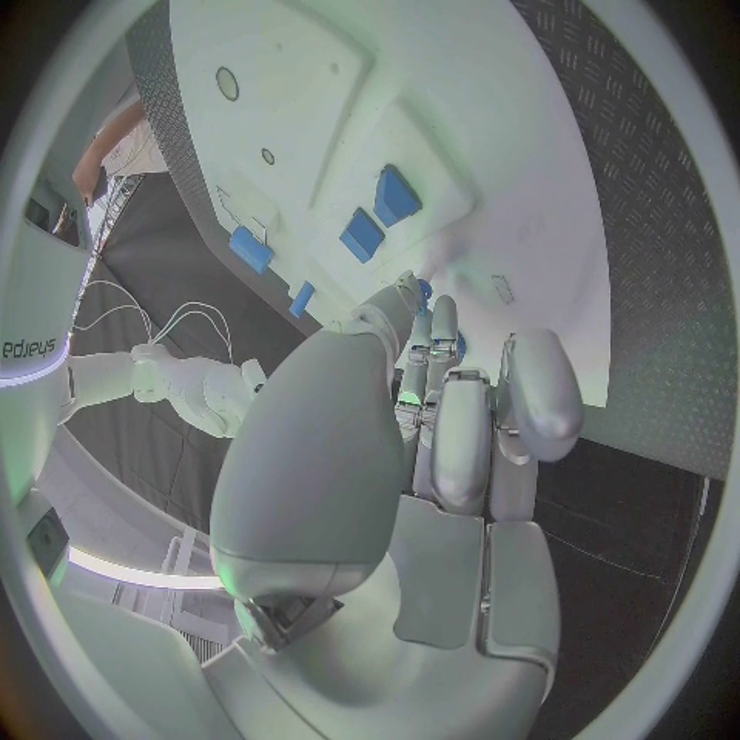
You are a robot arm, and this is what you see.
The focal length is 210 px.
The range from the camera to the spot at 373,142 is 7.8 centimetres.
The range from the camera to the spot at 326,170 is 10.5 centimetres.
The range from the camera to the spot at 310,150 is 9.3 centimetres.
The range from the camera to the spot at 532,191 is 6.1 centimetres.
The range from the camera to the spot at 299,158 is 10.1 centimetres.
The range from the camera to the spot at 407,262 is 14.2 centimetres.
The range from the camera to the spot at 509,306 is 11.7 centimetres.
